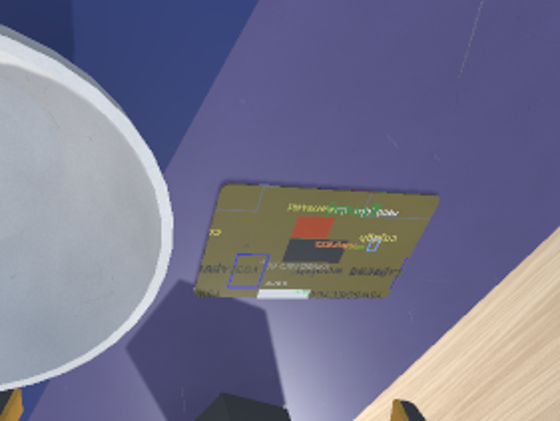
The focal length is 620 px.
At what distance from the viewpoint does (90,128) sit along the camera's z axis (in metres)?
0.163

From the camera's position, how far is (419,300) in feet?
0.912

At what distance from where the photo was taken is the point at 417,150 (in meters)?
0.224

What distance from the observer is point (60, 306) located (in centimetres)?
18.5

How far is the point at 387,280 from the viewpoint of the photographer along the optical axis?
0.262 meters

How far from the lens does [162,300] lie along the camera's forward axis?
9.23 inches

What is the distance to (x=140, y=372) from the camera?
0.845 feet
